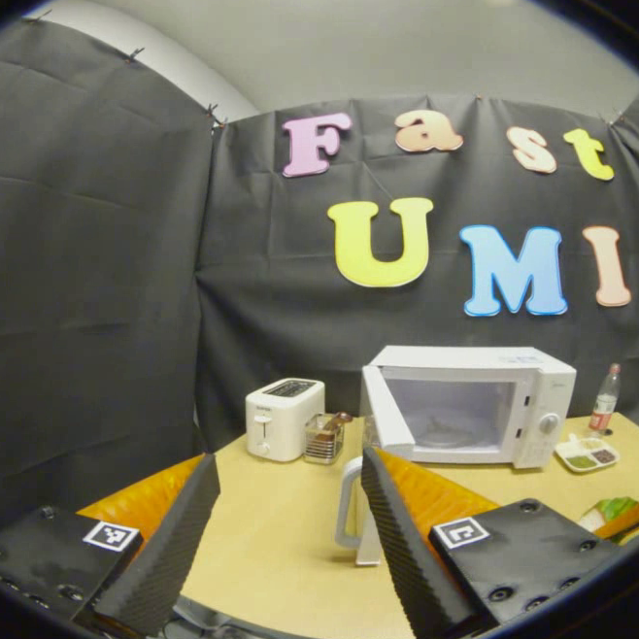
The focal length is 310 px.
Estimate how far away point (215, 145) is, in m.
1.178
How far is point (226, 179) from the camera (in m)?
1.161
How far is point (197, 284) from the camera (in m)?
1.110
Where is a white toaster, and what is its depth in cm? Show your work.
Pixel: (287, 400)
Endpoints: (246, 420), (308, 420)
Size in the image = 308 - 246 = 62 px
Actual size ≈ 14.4 cm
Distance from the camera = focal length × actual size / size in the image = 310 × 14.4 / 62 = 72.0 cm
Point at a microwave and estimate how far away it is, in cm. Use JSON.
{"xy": [482, 427], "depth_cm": 62.5}
